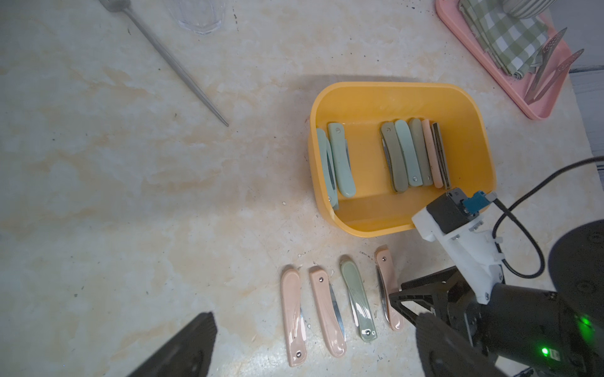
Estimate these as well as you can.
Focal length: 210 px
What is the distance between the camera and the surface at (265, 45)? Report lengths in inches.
11.4 in
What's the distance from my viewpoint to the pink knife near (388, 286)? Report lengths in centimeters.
27.9 cm
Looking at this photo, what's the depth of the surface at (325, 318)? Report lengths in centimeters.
25.1 cm
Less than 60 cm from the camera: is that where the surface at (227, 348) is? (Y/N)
Y
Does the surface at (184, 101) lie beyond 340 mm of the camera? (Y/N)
N
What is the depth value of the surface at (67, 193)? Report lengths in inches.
8.4 in
